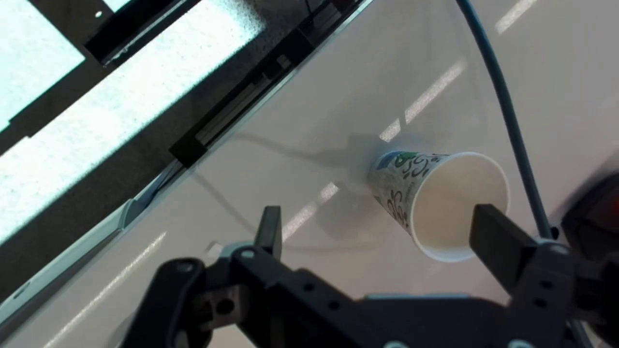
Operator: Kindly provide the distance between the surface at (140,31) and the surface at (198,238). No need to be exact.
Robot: 77 cm
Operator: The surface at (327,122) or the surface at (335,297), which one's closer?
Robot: the surface at (335,297)
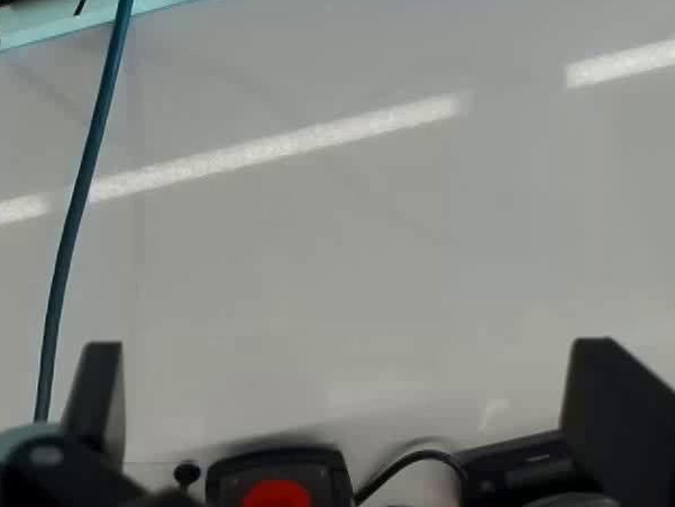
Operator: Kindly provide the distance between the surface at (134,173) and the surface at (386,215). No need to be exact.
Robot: 18 cm
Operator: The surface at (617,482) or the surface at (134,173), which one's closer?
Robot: the surface at (617,482)
